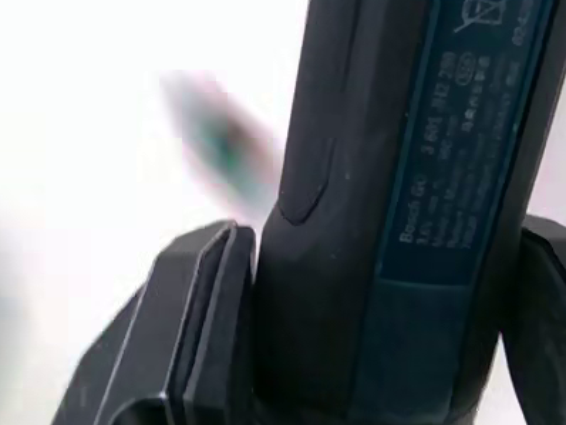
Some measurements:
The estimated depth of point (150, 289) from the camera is 2.8 inches.
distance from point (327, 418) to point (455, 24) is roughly 2.1 inches
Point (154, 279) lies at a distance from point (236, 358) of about 0.6 inches.
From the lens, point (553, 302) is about 2.8 inches away.
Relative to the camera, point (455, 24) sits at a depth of 2.3 inches.
